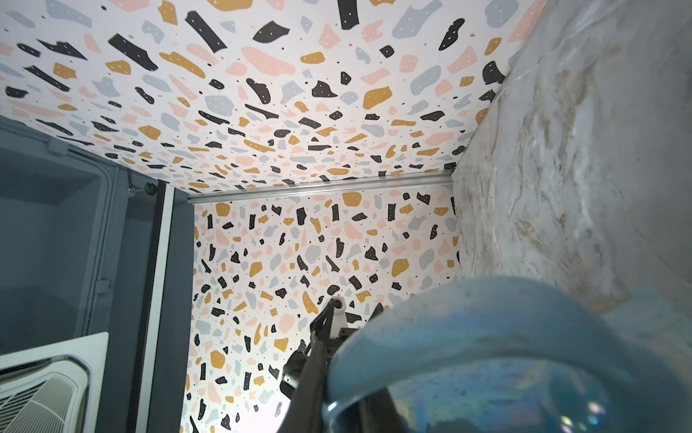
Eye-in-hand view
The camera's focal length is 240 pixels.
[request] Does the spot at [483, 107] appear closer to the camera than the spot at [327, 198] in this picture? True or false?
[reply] true
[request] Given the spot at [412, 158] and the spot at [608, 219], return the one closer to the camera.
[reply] the spot at [608, 219]
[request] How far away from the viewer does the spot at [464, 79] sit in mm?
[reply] 381 mm
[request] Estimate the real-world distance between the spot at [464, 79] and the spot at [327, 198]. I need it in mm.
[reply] 534 mm
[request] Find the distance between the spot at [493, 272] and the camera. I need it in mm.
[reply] 405 mm
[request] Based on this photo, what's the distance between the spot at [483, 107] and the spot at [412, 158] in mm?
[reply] 221 mm
